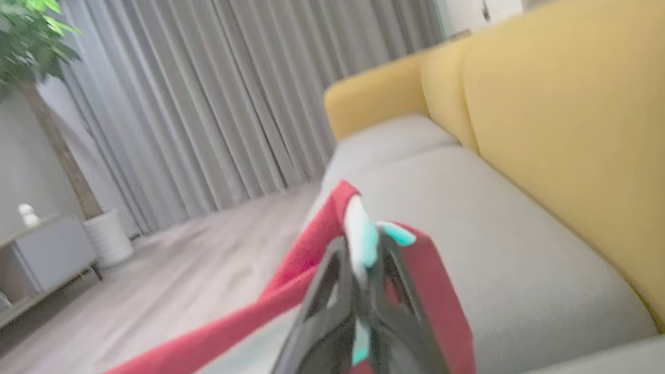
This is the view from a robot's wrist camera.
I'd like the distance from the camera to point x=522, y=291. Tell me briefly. Roughly 56 cm.
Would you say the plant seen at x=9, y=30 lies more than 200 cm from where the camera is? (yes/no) Yes.
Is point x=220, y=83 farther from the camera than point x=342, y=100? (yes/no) Yes.
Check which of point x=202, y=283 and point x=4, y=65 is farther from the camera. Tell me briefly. point x=4, y=65
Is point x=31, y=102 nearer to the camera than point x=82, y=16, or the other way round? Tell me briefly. Should be point x=31, y=102.
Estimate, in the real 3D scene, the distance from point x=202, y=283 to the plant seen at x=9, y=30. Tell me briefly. Straight line: 203 cm.
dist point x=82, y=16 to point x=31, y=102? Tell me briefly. 89 cm
